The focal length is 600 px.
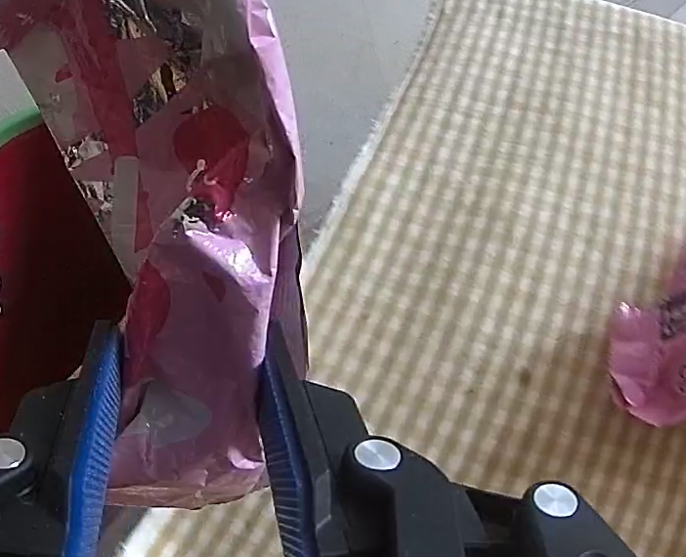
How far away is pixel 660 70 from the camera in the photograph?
0.997 feet

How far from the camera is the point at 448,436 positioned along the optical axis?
9.54 inches

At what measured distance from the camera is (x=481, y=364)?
254 mm

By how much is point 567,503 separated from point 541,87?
288 millimetres

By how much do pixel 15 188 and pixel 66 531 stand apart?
1.210 feet

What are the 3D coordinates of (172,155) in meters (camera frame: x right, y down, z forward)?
(-0.031, -0.023, 0.106)

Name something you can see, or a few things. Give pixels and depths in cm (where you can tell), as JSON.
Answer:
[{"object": "upright pink foil snack bag", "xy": [181, 161], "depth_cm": 10.6}, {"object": "checked cloth", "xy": [522, 220], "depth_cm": 28.1}, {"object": "bucket", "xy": [6, 299]}]

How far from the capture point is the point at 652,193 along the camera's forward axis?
0.273 m

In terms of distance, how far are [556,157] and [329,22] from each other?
0.320m

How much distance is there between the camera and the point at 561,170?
0.289 m

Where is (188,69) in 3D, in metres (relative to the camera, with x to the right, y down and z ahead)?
(-0.026, -0.036, 0.097)

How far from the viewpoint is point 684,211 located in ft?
0.870

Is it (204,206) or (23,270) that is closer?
(204,206)

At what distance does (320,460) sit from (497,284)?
20.3 centimetres

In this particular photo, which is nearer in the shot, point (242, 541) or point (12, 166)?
point (242, 541)

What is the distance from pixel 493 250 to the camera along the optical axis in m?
0.277

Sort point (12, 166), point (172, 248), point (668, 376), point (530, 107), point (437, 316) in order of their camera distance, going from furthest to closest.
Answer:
point (12, 166) > point (530, 107) > point (437, 316) > point (668, 376) > point (172, 248)

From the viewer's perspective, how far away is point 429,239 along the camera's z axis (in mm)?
286
